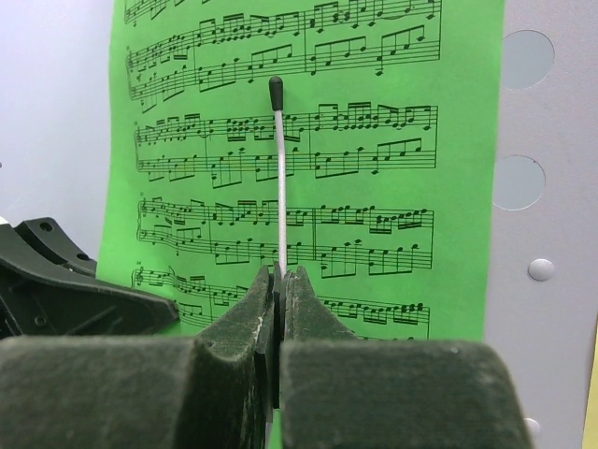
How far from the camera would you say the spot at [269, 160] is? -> Relative to the camera, the spot at [269, 160] sits at a depth of 17.0 cm.
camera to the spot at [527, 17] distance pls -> In this image, the depth of the spot at [527, 17] is roughly 12.8 cm.
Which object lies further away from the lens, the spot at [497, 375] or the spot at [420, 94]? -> Depth comparison of the spot at [497, 375] and the spot at [420, 94]: the farther is the spot at [420, 94].
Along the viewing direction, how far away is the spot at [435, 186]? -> From the viewpoint of this photo, the spot at [435, 186] is 14.3 cm away.
